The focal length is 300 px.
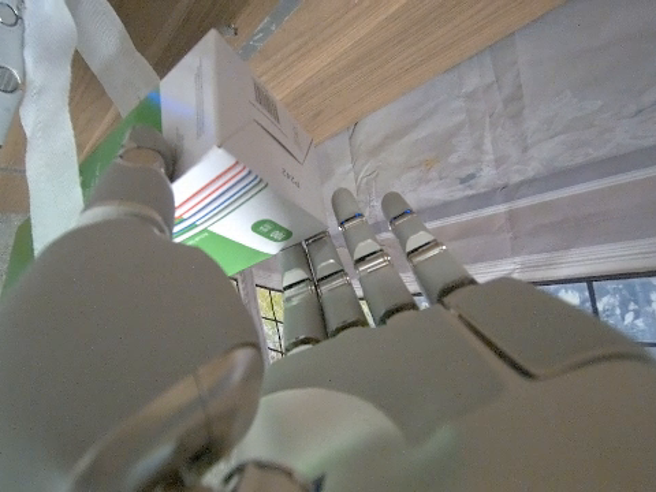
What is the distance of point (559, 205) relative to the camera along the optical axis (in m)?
0.380

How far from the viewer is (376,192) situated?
20.91 inches

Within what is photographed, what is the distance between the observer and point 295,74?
1.286ft

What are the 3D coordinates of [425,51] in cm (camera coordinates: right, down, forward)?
(12.4, -23.1, 40.9)

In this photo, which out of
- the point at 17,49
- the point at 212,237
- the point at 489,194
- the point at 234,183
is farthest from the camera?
the point at 489,194

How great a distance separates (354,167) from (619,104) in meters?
0.337

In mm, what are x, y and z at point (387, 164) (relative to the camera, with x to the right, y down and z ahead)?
(97, -124, 520)

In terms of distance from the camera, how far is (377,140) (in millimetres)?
532

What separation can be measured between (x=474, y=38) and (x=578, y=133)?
6.47 inches

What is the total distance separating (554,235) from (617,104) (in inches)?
5.45

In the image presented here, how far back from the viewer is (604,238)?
35.6 cm

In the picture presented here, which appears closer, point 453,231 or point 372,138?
point 453,231

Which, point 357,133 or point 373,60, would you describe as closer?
point 373,60

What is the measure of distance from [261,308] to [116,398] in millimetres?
730

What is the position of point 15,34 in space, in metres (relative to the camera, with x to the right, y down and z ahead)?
(-0.185, -0.114, 0.170)

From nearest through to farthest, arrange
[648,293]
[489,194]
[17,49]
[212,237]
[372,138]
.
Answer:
1. [212,237]
2. [17,49]
3. [648,293]
4. [489,194]
5. [372,138]

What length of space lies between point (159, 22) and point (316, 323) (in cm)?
31.0

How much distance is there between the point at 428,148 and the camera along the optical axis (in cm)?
47.8

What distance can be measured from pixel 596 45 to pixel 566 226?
185 millimetres

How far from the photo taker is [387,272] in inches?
4.74

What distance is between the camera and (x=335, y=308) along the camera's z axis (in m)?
0.117

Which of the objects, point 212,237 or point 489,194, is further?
point 489,194

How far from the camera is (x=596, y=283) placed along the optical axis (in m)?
0.360
